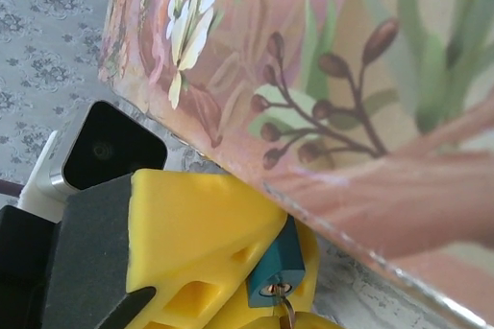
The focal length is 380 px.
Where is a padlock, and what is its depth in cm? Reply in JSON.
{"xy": [281, 256], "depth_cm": 9.0}
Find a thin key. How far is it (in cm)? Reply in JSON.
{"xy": [285, 323], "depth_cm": 8.6}
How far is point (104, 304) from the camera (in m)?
0.079
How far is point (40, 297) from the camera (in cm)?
11.2
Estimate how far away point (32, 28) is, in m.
0.563
